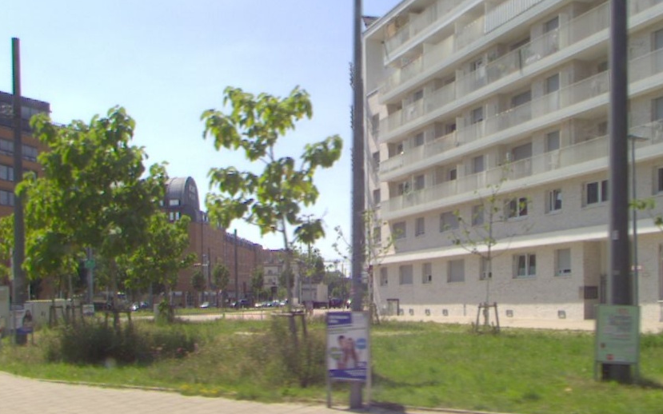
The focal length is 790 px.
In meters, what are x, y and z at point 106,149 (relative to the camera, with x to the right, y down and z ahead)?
(-5.43, -1.29, 19.50)

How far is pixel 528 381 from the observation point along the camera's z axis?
425 inches

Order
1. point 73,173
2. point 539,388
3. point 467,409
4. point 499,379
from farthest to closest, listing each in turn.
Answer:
point 73,173, point 499,379, point 539,388, point 467,409

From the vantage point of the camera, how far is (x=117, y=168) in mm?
19000

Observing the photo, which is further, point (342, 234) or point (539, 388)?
point (342, 234)

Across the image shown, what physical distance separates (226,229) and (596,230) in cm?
2671

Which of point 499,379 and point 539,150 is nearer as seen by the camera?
point 499,379

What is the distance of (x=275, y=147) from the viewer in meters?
15.3

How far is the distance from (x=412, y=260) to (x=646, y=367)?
1643 inches

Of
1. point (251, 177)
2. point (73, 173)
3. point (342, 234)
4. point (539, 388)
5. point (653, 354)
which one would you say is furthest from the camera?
point (342, 234)

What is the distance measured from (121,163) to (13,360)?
501 cm

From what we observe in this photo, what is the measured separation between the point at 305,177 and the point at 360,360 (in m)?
5.32

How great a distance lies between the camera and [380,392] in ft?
35.9

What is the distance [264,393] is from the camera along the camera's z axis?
11210mm

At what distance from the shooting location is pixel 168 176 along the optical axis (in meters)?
20.1

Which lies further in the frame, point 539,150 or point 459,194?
point 459,194

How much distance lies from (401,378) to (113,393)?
4.92 metres

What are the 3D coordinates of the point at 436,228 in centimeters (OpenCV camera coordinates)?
(687, 133, 5158)

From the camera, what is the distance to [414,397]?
10.6 meters

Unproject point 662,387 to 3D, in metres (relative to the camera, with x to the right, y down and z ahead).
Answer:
(5.09, 2.65, 11.70)

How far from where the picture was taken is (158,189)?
20173 millimetres

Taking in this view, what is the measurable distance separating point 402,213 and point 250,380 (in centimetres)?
4315

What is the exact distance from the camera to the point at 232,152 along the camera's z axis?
15102 millimetres
